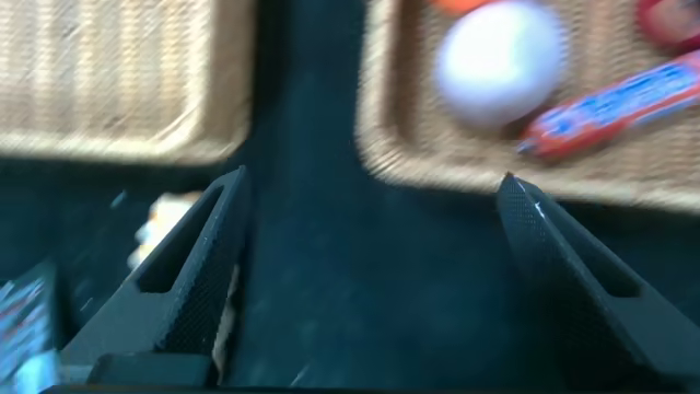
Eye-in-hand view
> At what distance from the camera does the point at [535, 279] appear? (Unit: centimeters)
Its depth is about 10.5 centimeters.
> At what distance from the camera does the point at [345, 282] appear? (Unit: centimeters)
Its depth is about 24.1 centimeters.
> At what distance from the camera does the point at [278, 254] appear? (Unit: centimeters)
Its depth is about 24.4 centimeters.
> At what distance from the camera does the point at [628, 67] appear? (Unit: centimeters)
Its depth is about 22.2 centimeters.
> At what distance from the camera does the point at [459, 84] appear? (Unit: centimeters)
Its depth is about 19.1 centimeters.
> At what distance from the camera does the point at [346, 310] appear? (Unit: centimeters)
Its depth is about 24.2 centimeters.
